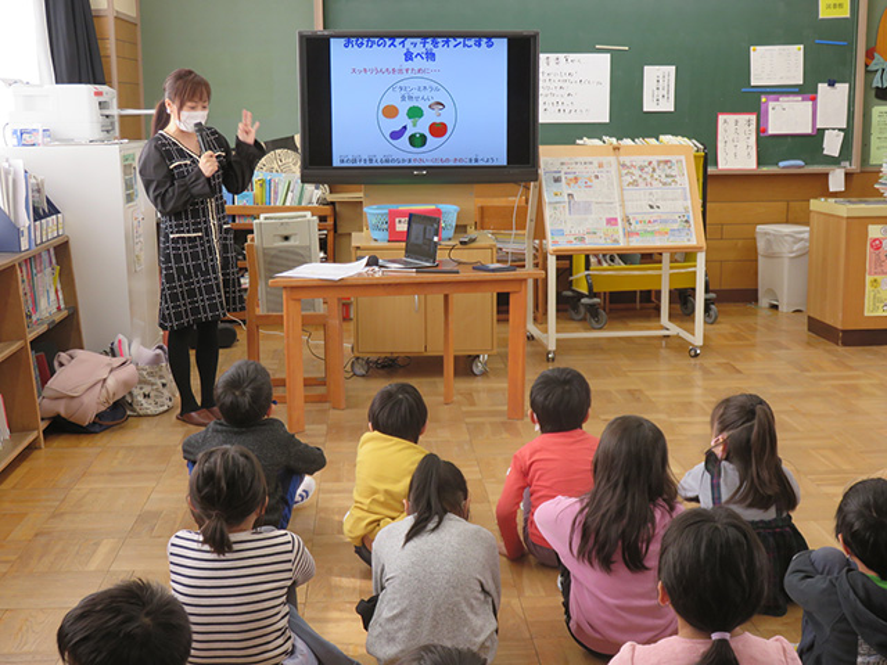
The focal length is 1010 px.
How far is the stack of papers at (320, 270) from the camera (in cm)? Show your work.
Edges: (274, 276), (365, 267)
Real size ≈ 37.1 cm
Apparent size = sqrt((365 - 274)^2 + (276 - 267)^2) = 91 px
Distance from the camera = focal length * real size / apparent size = 1010 * 37.1 / 91 = 411.8 cm
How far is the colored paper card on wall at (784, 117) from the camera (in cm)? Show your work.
Edges: (759, 115), (816, 115)
Real size ≈ 37.1 cm
Apparent size = 816 - 759 = 57 px
Distance from the camera = focal length * real size / apparent size = 1010 * 37.1 / 57 = 657.4 cm
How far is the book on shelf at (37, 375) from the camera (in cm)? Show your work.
Edges: (34, 352), (39, 396)
Real size ≈ 18.5 cm
Apparent size = sqrt((39 - 34)^2 + (396 - 352)^2) = 44 px
Distance from the camera = focal length * real size / apparent size = 1010 * 18.5 / 44 = 424.7 cm
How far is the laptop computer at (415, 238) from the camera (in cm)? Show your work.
Edges: (379, 261), (437, 261)
Real size ≈ 24.4 cm
Apparent size = 437 - 379 = 58 px
Distance from the camera = focal length * real size / apparent size = 1010 * 24.4 / 58 = 424.9 cm
